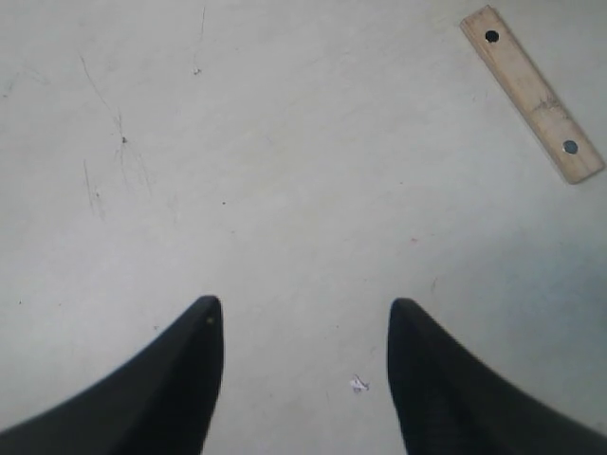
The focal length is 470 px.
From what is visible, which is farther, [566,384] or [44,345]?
[44,345]

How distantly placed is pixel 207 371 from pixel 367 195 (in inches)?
6.83

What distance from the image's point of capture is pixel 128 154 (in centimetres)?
27.8

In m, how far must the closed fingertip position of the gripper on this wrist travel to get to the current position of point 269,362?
0.14

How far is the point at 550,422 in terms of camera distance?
6.7cm

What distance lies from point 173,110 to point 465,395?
0.24m

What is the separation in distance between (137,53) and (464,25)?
0.19m

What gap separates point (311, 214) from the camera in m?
0.26

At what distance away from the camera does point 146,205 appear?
0.894 ft

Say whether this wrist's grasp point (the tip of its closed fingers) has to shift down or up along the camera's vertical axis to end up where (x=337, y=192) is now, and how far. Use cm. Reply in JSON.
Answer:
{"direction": "up", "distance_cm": 3.9}

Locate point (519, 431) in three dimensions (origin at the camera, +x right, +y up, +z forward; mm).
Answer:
(30, -31, 64)

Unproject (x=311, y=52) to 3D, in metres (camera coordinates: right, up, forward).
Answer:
(0.006, 0.091, 0.277)

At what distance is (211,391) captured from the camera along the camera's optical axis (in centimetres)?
10.7

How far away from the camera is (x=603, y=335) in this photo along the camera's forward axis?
23.8 centimetres

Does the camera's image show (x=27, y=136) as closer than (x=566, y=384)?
No

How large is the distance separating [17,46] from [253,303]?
22.0 cm

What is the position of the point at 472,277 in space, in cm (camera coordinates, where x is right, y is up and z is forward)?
(9.1, -3.8, 24.9)

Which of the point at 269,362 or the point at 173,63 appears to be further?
the point at 173,63

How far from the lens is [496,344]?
243 millimetres

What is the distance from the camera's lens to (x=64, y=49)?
293mm

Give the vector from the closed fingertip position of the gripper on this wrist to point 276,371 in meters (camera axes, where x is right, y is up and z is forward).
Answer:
(-0.015, -0.057, 0.132)

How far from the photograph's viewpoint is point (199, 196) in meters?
0.27

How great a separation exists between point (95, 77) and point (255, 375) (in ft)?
0.66

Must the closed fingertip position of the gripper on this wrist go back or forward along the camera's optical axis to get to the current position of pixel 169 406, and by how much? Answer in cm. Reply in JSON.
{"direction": "back", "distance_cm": 4.1}

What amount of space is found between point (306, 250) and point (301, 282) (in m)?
0.02
